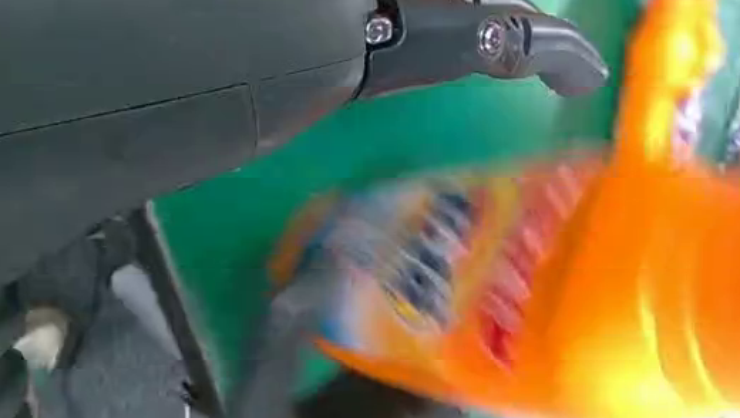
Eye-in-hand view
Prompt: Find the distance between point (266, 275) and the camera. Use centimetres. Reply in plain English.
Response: It's roughly 35.1 centimeters from the lens.

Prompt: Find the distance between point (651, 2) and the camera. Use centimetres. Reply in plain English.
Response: It's roughly 51.2 centimeters from the lens.

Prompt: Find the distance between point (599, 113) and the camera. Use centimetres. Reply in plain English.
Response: It's roughly 55.1 centimeters from the lens.

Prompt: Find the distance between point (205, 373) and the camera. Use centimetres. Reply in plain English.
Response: It's roughly 35.2 centimeters from the lens.

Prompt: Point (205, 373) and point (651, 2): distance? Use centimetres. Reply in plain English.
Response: Close to 46.4 centimeters.

